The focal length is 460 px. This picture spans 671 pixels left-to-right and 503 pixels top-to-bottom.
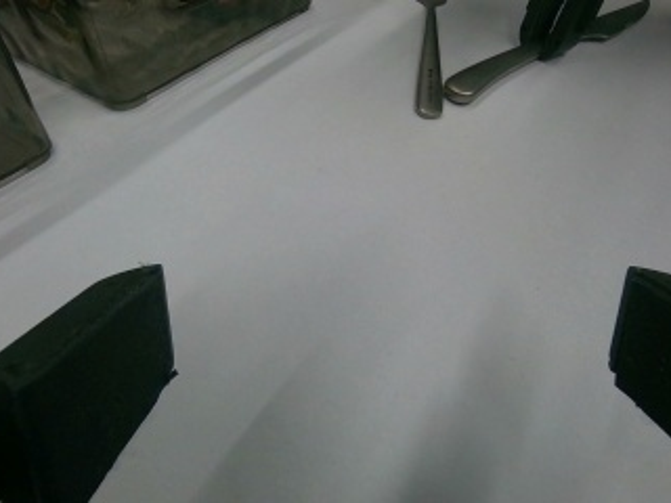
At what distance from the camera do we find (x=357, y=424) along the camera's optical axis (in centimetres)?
12.4

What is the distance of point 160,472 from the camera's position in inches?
4.48

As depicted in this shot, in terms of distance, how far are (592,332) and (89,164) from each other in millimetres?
196

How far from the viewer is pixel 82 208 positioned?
0.167m

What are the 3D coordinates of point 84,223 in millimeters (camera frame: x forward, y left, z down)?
(163, 89, -10)

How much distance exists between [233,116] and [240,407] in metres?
0.134

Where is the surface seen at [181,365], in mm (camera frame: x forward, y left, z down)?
(132, 44, 33)

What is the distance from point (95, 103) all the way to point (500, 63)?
0.206 metres

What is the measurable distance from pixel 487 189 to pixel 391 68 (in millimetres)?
99

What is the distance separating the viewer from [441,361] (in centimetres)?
13.7

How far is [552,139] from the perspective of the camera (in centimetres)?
21.3

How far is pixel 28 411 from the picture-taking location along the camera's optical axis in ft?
0.185

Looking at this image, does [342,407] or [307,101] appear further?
[307,101]

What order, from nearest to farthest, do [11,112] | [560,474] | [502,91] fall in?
[560,474] → [11,112] → [502,91]

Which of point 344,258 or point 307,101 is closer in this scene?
point 344,258

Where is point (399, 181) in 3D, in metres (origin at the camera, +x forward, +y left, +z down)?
(0.187, -0.027, -0.029)

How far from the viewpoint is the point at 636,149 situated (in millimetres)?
213

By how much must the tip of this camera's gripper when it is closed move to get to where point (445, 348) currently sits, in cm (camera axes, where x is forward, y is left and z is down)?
(2.8, -2.0, 2.4)

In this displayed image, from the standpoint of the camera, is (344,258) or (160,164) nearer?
(344,258)

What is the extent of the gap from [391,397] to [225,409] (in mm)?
46

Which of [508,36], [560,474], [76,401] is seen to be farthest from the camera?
[508,36]

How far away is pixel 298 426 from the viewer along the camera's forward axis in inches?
4.83

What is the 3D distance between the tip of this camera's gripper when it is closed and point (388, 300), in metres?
0.039

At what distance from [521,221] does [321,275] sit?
8.4 cm

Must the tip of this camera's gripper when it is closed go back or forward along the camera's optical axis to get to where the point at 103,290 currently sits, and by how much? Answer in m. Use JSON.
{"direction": "back", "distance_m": 0.033}

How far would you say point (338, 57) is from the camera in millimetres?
247

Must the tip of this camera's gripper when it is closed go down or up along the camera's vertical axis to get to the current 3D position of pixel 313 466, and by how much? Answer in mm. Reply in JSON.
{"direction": "down", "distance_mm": 49}
